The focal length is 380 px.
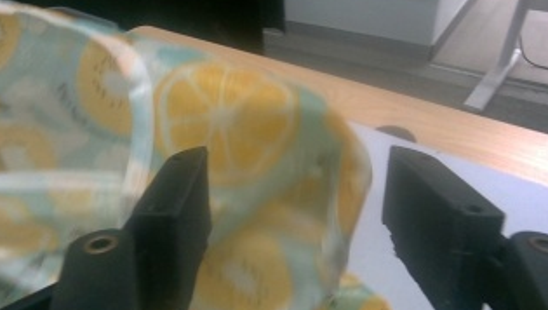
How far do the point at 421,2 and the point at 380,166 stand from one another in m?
1.501

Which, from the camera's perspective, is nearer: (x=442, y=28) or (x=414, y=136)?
(x=414, y=136)

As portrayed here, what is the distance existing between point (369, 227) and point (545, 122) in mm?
1294

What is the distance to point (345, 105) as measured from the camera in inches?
18.02

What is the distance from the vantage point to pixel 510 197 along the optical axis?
1.050 ft

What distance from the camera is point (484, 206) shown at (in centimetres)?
7.2

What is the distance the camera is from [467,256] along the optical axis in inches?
2.81

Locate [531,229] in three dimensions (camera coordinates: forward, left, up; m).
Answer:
(0.298, -0.200, -0.058)

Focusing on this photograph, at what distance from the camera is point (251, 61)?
0.553 metres

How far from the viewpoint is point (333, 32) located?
190.2 cm

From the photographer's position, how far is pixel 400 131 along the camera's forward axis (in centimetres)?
41.1

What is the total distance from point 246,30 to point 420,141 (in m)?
1.216

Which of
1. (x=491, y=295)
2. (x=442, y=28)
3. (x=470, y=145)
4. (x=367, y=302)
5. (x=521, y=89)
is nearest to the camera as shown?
(x=491, y=295)

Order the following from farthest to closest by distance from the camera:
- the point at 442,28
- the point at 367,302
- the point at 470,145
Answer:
the point at 442,28 > the point at 470,145 > the point at 367,302

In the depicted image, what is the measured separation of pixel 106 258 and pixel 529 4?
5.648 feet

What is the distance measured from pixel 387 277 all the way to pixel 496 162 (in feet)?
0.579

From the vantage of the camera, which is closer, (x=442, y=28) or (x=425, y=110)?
(x=425, y=110)

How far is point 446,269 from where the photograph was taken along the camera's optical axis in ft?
0.243

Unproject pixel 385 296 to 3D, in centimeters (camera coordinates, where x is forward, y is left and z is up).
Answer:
(26.7, -7.8, -10.0)

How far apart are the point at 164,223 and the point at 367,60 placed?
1799 millimetres

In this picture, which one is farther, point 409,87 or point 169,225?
point 409,87

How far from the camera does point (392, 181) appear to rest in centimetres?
9.8

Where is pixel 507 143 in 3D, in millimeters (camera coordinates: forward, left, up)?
(381, -232, 11)
